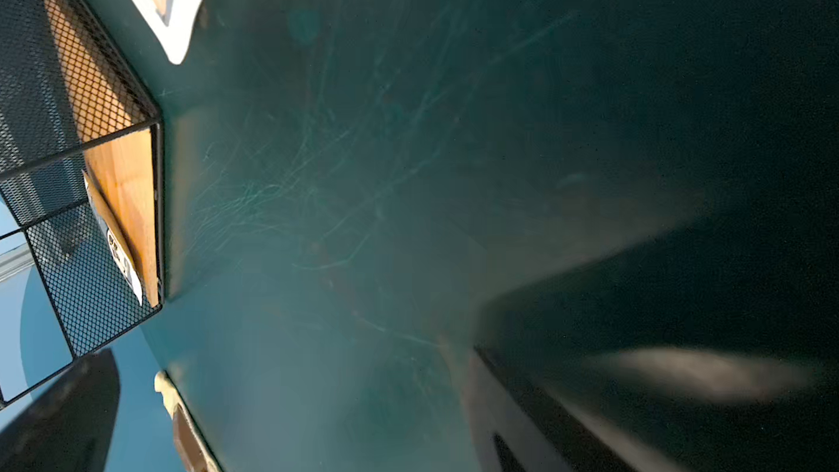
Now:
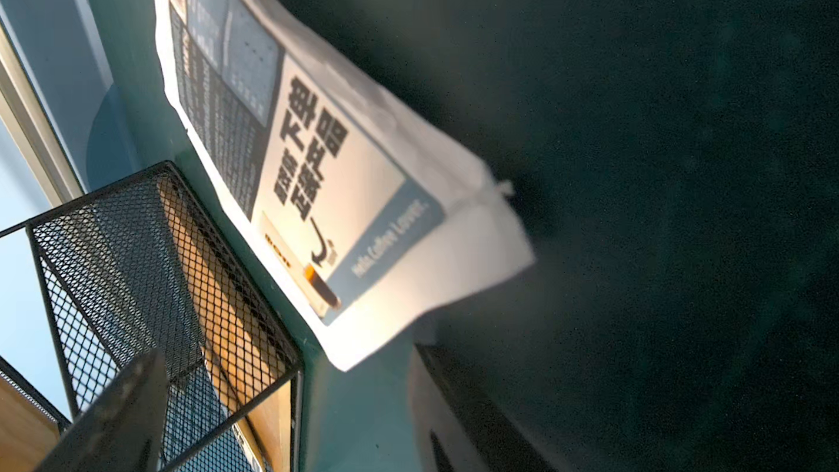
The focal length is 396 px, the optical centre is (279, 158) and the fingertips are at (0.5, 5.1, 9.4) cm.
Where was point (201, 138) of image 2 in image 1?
out of view
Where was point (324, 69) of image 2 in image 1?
out of view
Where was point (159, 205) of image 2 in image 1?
[44, 22]
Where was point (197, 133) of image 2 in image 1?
out of view
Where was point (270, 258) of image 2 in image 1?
out of view
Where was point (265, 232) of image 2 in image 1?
out of view
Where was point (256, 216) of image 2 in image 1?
out of view
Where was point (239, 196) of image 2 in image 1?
out of view
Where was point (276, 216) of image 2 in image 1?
out of view
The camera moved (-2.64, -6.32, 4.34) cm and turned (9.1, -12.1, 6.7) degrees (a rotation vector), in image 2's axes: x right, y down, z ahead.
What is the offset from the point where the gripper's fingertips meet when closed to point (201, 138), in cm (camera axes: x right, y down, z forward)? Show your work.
In image 1: out of view, so can't triangulate
Depth by eye ~ 15.2 cm
Right of the camera = (x - centre x) * depth / focal length = (201 - 279) * 15.2 / 396 = -3.0 cm
Down from the camera = (y - centre y) * depth / focal length = (138 - 158) * 15.2 / 396 = -0.8 cm
Offset = (right, down, depth) - fingertips = (-3.0, -0.8, 15.2) - (0.5, 5.1, 9.4) = (-3.5, -5.9, 5.8) cm
Between the fingers? no
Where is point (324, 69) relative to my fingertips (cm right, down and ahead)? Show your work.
In image 1: out of view, so can't triangulate
Depth by eye ~ 8.0 cm
Right of the camera = (x - centre x) * depth / focal length = (324 - 279) * 8.0 / 396 = 0.9 cm
Down from the camera = (y - centre y) * depth / focal length = (69 - 158) * 8.0 / 396 = -1.8 cm
Offset = (right, down, depth) - fingertips = (0.9, -1.8, 8.0) - (0.5, 5.1, 9.4) = (0.4, -6.9, -1.4) cm
Between the fingers? no
